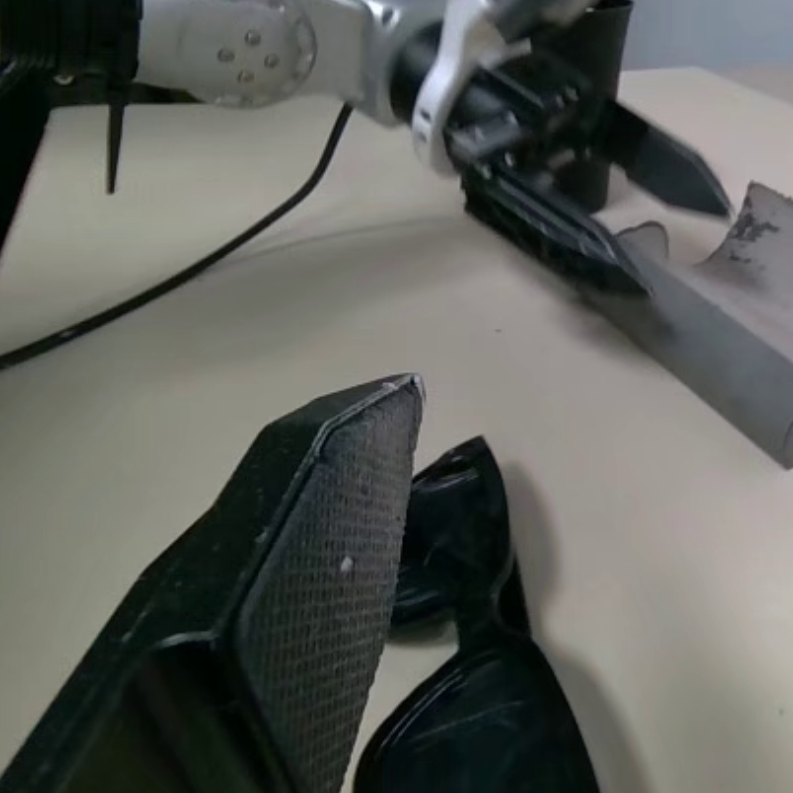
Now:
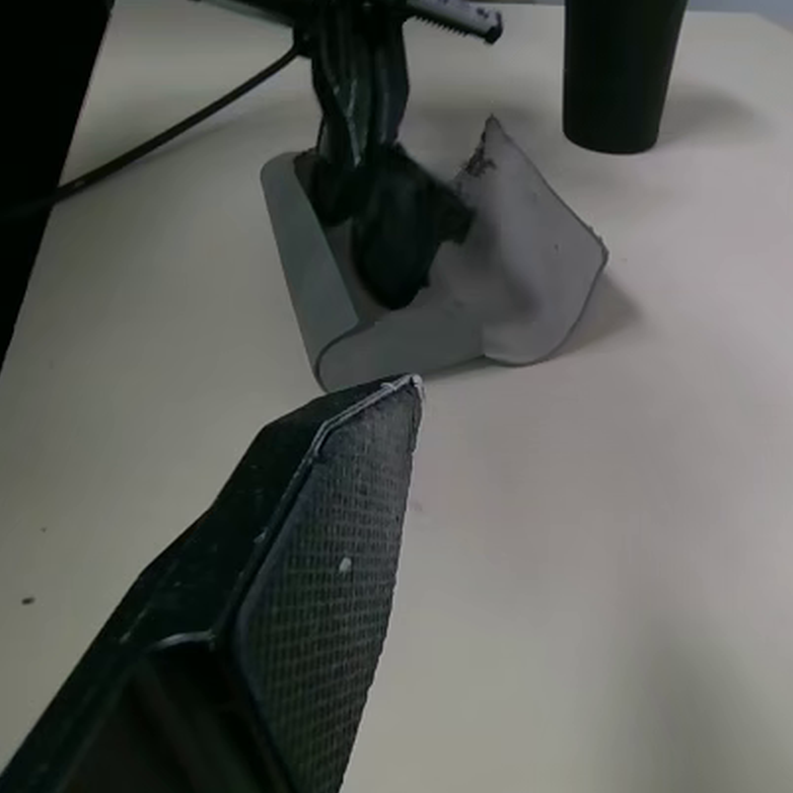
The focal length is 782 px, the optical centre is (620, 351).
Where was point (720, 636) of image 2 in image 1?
[719, 738]
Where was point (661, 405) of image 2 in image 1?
[633, 479]
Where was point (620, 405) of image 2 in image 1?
[589, 484]
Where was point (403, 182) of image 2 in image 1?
moved
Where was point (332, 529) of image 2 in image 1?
on the gripper
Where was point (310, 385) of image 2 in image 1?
hidden
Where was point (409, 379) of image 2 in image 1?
on the gripper
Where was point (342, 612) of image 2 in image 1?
on the gripper
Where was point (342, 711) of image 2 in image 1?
on the gripper
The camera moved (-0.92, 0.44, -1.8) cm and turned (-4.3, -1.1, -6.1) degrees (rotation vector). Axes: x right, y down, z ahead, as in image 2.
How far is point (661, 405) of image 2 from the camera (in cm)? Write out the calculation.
In image 1: (633, 479)
Lens distortion: small
With the camera's turn undone = (633, 479) rotated by (4.3, 1.1, 6.1) degrees = (637, 421)
Parallax in x = 637 - 661 = -24 px
Pixels from centre = 637 - 620 = 17 px
Depth = (focal length · move right - pixels from centre · move ahead) / parallax = (782 · (-0.92) - 17 · (-1.8)) / (-24) = (-719.44 - (-30.6)) / (-24) = -688.84 / (-24) = 28.7 cm
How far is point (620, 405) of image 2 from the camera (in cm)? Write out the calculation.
In image 1: (589, 484)
Lens distortion: small
With the camera's turn undone = (589, 484) rotated by (4.3, 1.1, 6.1) degrees = (594, 421)
Parallax in x = 594 - 620 = -26 px
Pixels from centre = 594 - 620 = -26 px
Depth = (focal length · move right - pixels from centre · move ahead) / parallax = (782 · (-0.92) - (-26) · (-1.8)) / (-26) = (-719.44 - 46.8) / (-26) = -766.24 / (-26) = 29.5 cm
